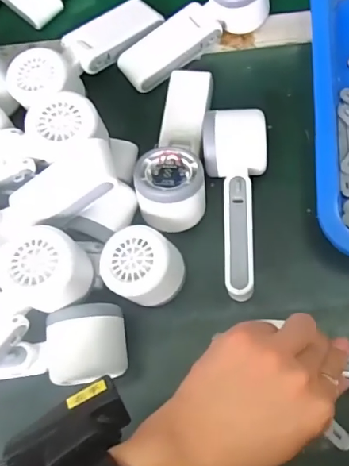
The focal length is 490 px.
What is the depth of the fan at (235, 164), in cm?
42.0
